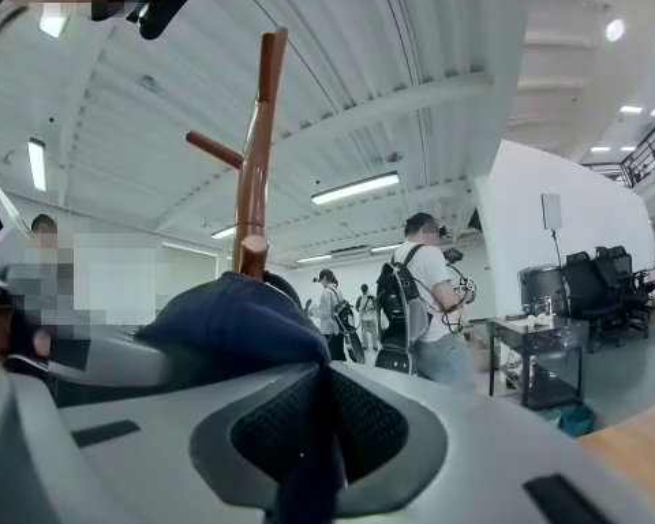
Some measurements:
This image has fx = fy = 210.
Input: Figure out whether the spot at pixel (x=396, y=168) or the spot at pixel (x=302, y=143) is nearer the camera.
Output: the spot at pixel (x=302, y=143)
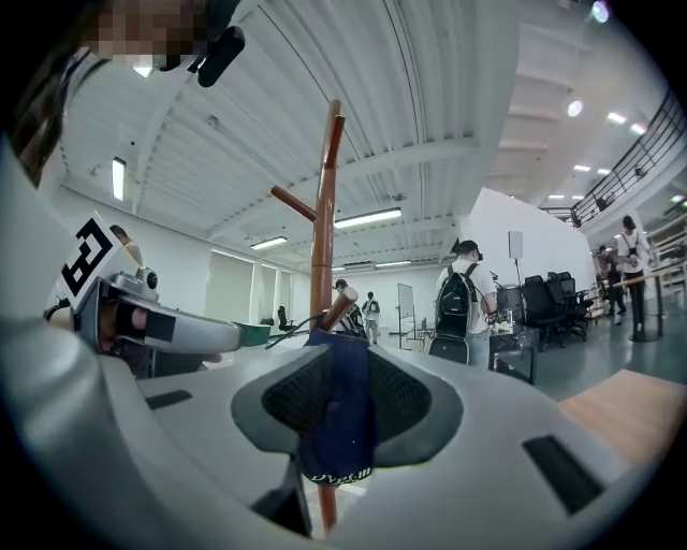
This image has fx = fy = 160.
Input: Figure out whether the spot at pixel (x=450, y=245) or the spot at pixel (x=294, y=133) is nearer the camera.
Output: the spot at pixel (x=294, y=133)
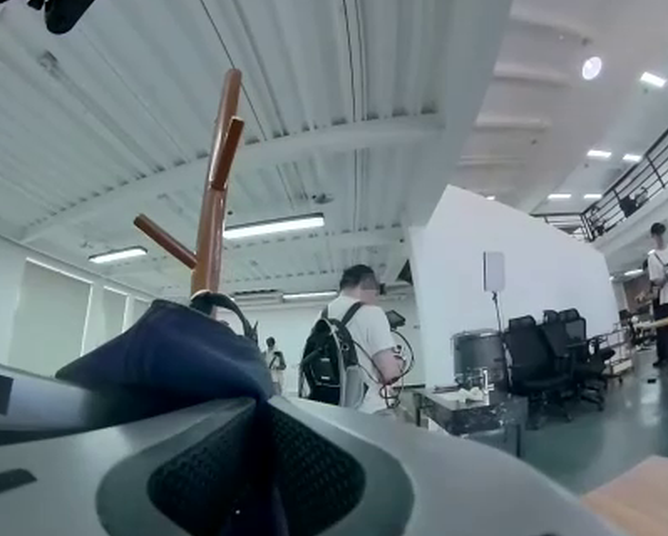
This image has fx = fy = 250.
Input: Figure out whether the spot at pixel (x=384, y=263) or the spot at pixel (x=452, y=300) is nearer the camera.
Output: the spot at pixel (x=452, y=300)
